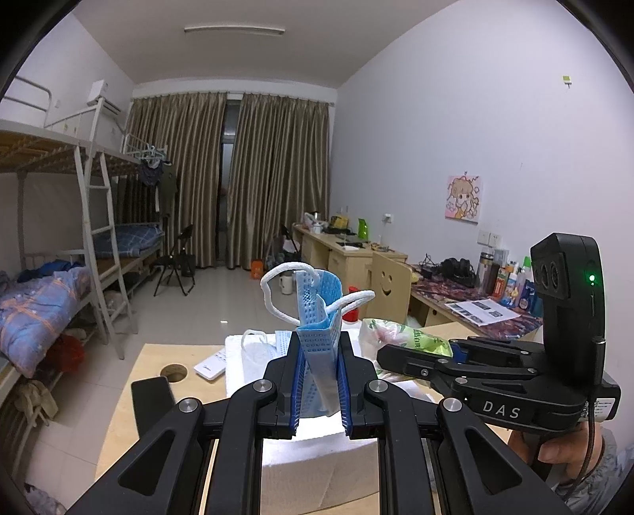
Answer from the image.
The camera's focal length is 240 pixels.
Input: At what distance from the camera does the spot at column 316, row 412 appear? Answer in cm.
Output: 11 cm.
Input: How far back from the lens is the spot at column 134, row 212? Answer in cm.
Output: 269 cm.
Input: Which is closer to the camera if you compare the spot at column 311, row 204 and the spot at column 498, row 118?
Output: The spot at column 498, row 118.
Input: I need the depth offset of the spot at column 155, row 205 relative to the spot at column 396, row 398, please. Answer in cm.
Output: 263 cm.
